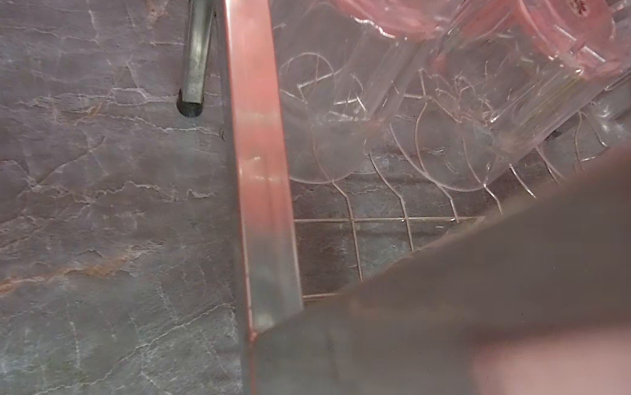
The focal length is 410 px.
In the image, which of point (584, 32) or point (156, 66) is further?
point (156, 66)

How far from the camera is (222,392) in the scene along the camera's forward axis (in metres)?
0.206

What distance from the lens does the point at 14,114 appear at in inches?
8.69

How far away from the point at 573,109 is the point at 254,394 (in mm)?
199

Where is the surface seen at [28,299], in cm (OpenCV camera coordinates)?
(-14.4, 4.7, 18.9)

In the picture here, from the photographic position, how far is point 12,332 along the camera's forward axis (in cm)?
18.1

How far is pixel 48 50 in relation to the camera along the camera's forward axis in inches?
9.55

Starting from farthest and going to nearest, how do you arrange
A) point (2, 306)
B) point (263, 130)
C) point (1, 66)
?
point (1, 66), point (2, 306), point (263, 130)

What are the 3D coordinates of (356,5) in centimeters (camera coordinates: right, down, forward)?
(1.2, -5.7, 14.4)

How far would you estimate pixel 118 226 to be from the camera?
0.219 metres

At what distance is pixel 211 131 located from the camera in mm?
263

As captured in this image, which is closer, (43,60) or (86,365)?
(86,365)

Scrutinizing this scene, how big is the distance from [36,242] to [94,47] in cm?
12.0

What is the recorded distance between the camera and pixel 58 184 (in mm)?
215

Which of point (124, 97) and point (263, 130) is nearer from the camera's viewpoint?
point (263, 130)

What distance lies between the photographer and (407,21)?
0.150 meters

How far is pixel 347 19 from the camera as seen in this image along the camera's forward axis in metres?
0.146

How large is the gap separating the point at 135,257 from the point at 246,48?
15.5cm

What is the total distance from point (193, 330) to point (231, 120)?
0.153 metres

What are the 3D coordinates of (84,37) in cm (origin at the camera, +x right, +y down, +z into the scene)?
(-14.3, -9.0, 25.4)

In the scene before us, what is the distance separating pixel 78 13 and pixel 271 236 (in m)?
0.249

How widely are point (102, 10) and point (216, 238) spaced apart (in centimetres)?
15.6

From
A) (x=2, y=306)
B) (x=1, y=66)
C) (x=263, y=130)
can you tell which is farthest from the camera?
(x=1, y=66)
